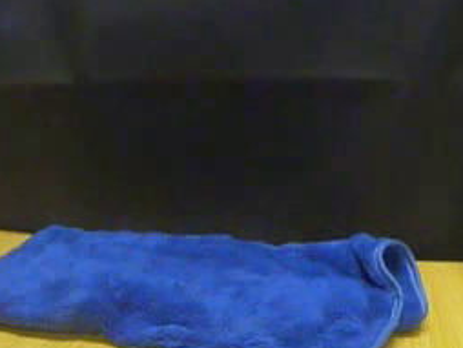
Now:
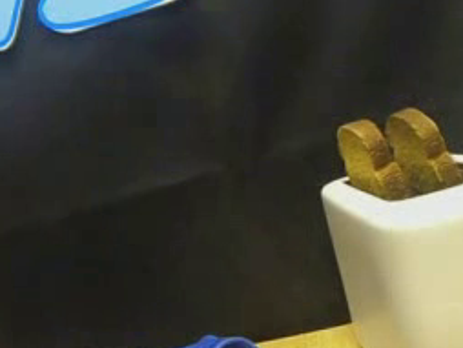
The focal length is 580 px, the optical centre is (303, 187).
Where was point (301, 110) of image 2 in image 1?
out of view
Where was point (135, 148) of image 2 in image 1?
[329, 38]
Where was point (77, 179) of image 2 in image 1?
[258, 52]
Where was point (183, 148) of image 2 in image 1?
[375, 51]
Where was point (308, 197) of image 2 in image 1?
out of view
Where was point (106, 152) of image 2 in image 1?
[298, 34]
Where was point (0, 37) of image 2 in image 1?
out of view
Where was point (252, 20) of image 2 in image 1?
out of view
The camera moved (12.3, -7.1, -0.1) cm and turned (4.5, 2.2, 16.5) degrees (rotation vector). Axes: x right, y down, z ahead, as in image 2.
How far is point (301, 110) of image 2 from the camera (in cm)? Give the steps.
In image 1: out of view, so can't triangulate
Estimated depth ≈ 55.7 cm
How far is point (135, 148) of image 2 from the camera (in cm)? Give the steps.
In image 1: (329, 38)
Lens distortion: too large to triangulate
Estimated depth ≈ 53.2 cm
